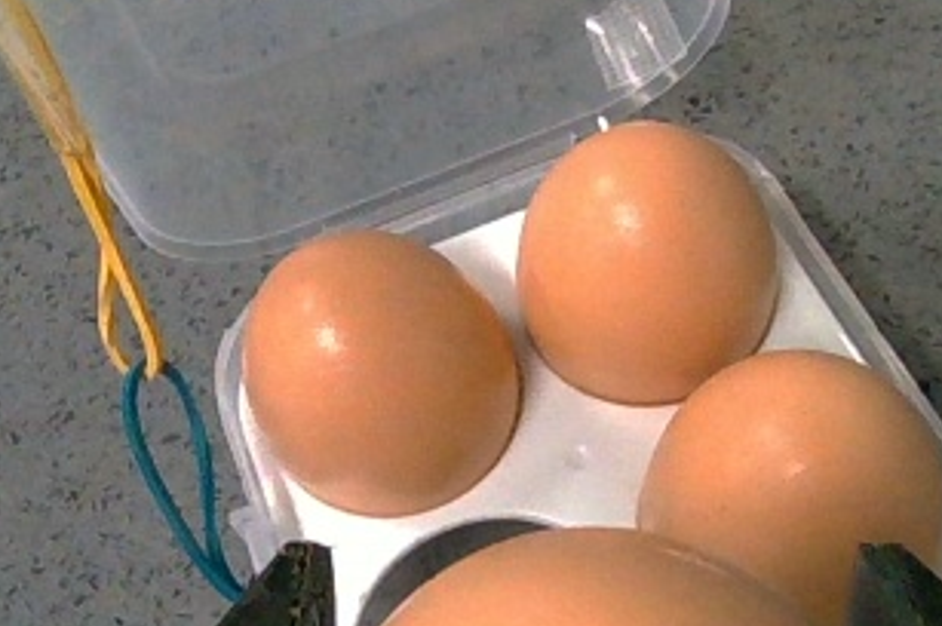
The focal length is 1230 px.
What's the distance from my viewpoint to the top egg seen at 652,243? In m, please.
0.178 metres.
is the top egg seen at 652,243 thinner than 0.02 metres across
No.
